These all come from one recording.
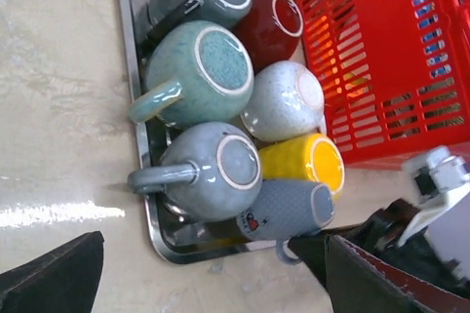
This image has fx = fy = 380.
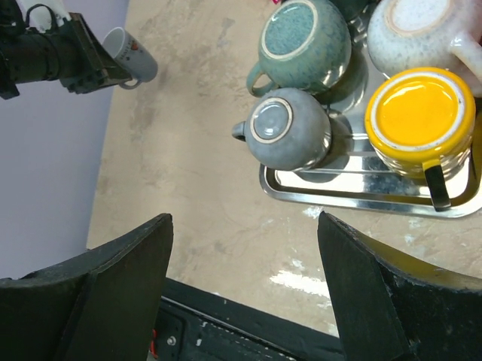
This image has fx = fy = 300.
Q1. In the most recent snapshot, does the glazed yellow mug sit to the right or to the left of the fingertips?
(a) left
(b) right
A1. (b) right

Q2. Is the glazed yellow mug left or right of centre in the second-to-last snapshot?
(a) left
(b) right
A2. (b) right

